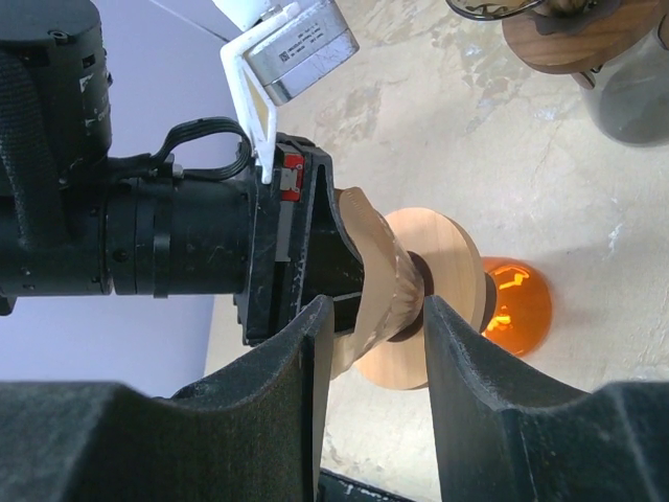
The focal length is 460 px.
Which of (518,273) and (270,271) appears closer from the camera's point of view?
(270,271)

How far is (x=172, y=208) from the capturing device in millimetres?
196

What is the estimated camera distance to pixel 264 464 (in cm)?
6.4

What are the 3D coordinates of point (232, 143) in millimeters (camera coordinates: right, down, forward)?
(-196, -209, 915)

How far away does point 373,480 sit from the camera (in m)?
0.46

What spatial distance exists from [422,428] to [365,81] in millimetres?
446

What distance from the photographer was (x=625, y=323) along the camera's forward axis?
30.8cm

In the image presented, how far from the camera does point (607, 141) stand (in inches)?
13.57

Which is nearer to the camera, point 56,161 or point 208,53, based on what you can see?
point 56,161

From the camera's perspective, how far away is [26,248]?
187mm

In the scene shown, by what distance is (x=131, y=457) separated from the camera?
0.04m

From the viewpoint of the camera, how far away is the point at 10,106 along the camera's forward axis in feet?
0.48

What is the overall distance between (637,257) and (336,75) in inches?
19.74

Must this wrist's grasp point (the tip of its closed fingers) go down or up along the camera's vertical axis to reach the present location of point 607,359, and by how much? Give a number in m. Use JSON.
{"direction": "down", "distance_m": 0.062}

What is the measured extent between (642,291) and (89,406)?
360 mm

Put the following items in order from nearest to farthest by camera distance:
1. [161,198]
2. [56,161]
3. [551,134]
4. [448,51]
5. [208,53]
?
[56,161] → [161,198] → [551,134] → [448,51] → [208,53]

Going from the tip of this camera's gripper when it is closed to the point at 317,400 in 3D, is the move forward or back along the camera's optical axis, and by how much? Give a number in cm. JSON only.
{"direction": "back", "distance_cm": 4.2}

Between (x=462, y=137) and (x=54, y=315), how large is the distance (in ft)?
2.09

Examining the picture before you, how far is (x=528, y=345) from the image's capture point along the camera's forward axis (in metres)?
0.35

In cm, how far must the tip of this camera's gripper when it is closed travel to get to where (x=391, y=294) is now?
8.7

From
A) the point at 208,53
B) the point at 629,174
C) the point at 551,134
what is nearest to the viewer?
the point at 629,174

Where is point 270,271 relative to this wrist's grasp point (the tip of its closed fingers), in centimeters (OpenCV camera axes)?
(-4.2, -0.9, 5.3)

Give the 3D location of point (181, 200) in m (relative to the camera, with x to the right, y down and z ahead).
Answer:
(-0.063, -0.021, 0.198)

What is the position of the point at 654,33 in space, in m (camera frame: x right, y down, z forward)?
(0.185, -0.126, 0.243)

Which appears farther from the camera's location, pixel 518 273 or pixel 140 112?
pixel 140 112

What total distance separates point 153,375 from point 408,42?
2.137 feet

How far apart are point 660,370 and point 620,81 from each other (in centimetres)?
22.7
